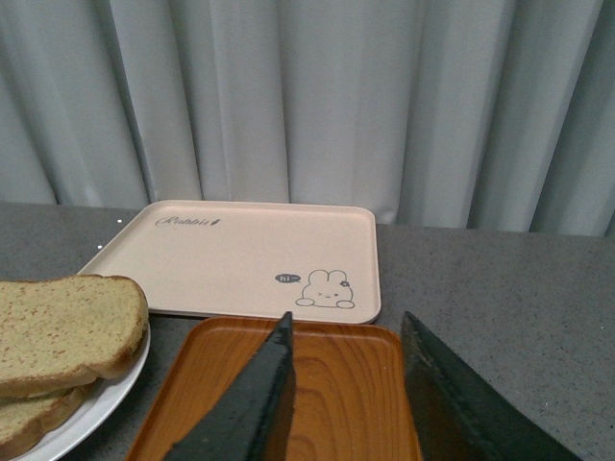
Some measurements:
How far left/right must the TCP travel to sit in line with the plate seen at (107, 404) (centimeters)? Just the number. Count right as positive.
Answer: -17.0
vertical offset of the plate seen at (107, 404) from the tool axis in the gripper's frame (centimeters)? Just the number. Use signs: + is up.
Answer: -20.2
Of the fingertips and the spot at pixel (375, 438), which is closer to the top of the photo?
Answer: the fingertips
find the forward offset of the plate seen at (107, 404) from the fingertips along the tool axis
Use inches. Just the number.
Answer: 4.7
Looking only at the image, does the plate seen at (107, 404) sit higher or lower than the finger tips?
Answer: lower
